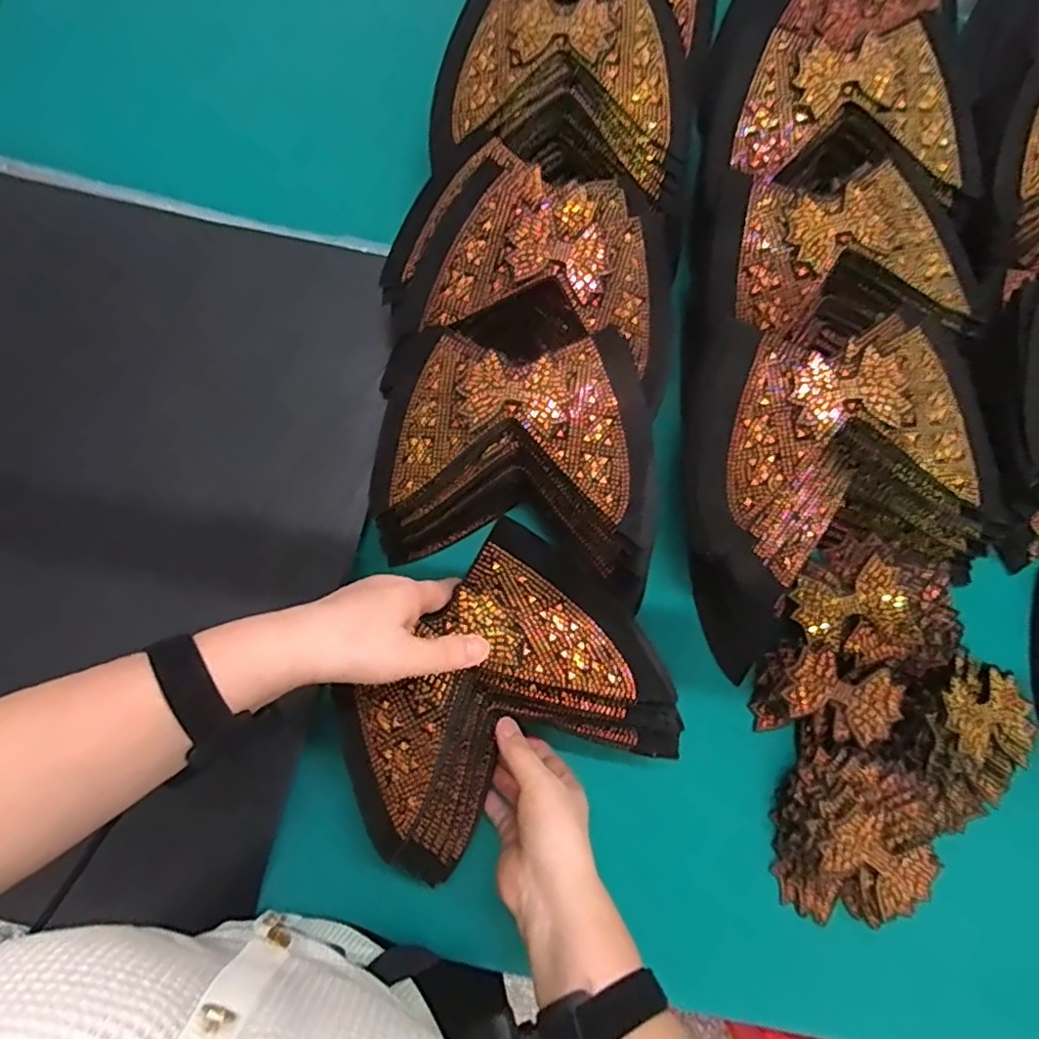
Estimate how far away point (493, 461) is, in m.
0.436
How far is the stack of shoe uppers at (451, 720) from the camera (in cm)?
42.3
